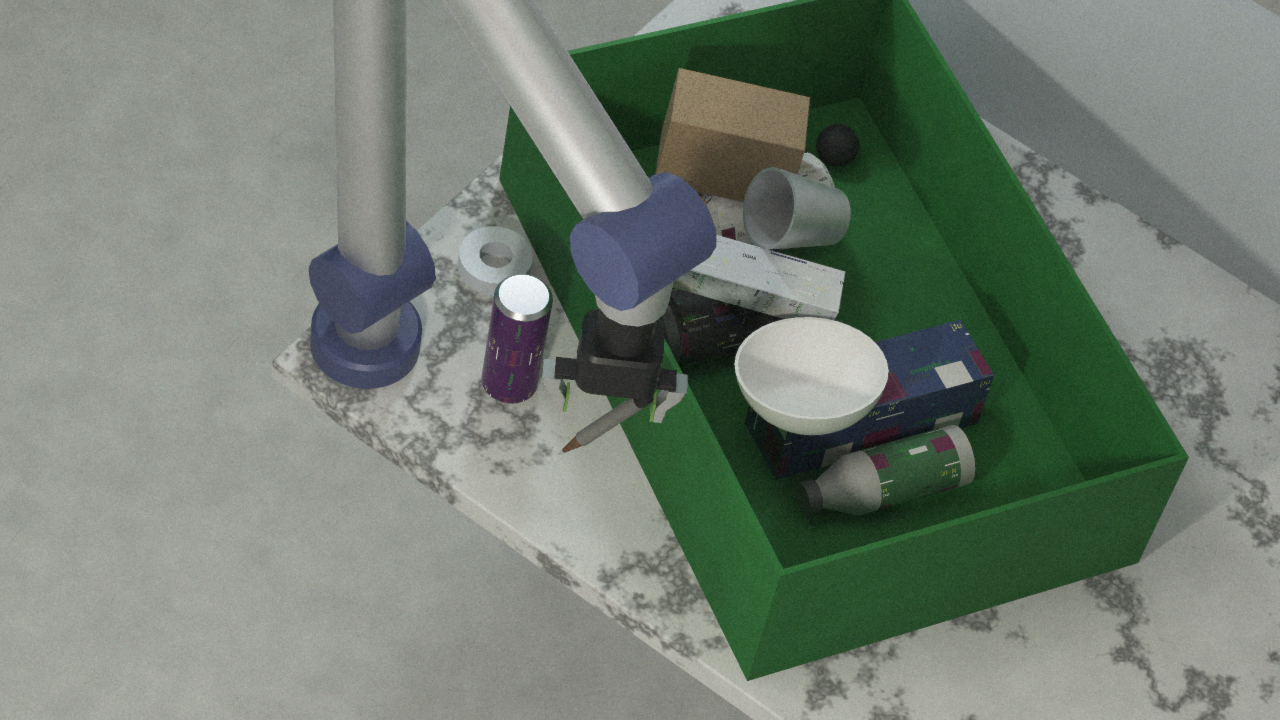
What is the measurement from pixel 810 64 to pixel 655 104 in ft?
0.552

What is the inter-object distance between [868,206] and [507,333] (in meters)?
0.467

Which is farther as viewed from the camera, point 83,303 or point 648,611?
point 83,303

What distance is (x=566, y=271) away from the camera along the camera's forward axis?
2.849 m

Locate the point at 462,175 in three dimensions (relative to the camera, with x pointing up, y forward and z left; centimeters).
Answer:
(23.4, 384.4, 22.5)

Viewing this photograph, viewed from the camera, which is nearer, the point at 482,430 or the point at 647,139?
the point at 482,430

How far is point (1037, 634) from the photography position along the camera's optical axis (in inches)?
107.57

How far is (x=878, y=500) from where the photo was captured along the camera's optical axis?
2.749 m

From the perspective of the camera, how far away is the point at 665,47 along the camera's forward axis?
2.901 m

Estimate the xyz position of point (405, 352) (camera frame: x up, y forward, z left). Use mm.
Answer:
(7, 2784, 215)

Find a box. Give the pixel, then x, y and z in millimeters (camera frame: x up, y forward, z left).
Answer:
[730, 133], at (210, 2815, -84)

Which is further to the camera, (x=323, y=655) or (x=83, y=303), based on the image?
(x=83, y=303)

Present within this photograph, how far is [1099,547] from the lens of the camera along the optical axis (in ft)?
8.971

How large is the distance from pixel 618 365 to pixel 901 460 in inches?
16.13

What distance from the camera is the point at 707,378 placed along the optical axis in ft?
9.362

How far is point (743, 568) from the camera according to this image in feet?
8.539

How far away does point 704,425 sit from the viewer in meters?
2.611

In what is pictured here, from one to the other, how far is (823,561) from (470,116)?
1.493m
